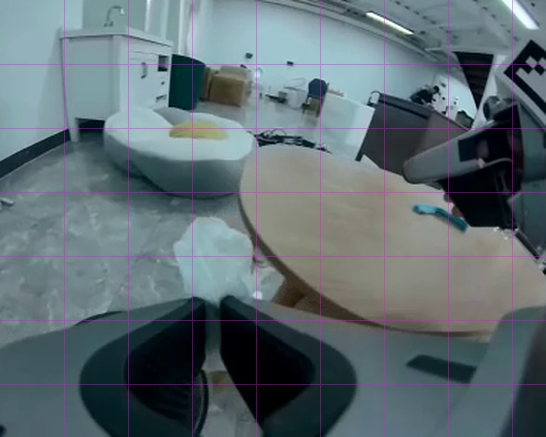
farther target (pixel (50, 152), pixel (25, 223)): pixel (50, 152)
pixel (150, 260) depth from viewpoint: 25.4 inches
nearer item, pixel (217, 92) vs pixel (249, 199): pixel (249, 199)
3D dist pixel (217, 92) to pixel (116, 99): 104.0 inches
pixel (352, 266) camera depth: 9.9 inches
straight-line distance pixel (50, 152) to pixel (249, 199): 60.8 inches
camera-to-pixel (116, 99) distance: 37.6 inches
